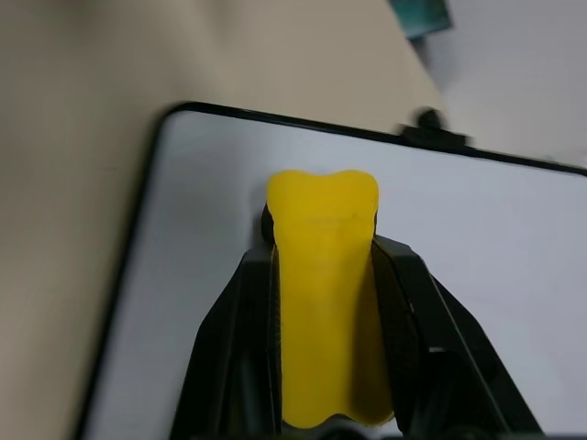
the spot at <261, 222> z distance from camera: 10.5 cm
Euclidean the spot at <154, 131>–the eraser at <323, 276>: 7.7 cm
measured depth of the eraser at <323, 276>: 9.1 cm
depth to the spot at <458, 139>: 13.2 cm
